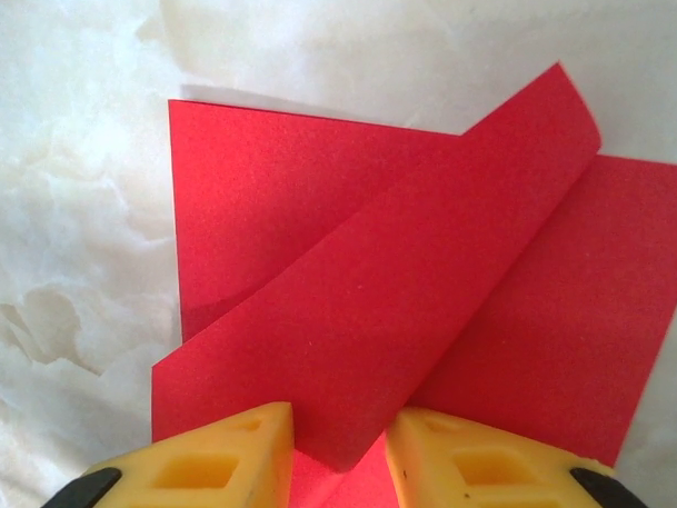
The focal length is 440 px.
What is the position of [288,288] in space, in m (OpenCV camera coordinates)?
(-0.010, 0.007, 0.087)

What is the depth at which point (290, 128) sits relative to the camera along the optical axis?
3.19 inches

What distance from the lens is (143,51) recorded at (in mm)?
90

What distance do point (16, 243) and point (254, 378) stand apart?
0.090m

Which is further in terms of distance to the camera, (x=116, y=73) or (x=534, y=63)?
(x=116, y=73)

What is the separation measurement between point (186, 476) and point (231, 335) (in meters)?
0.031

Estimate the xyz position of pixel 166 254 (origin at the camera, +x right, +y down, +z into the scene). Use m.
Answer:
(-0.041, 0.000, 0.105)

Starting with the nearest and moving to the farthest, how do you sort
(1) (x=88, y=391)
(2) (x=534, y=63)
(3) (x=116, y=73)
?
(2) (x=534, y=63), (3) (x=116, y=73), (1) (x=88, y=391)

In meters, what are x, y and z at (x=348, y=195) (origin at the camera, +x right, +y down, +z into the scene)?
(0.002, -0.011, 0.080)

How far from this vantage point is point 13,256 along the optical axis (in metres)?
0.131

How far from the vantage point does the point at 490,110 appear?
67mm

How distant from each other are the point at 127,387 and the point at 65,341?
0.026 meters

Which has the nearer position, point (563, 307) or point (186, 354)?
point (563, 307)

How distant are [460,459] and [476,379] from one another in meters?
0.015

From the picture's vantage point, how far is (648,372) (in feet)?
0.222

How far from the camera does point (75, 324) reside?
128 millimetres

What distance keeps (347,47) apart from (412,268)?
0.128 feet

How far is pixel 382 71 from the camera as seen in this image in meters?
0.072

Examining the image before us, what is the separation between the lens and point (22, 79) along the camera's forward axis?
10.8 cm

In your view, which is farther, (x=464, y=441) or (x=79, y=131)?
(x=79, y=131)

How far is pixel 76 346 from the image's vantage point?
0.131 m

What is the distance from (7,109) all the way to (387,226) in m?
0.106

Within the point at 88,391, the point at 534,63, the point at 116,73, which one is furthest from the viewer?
the point at 88,391
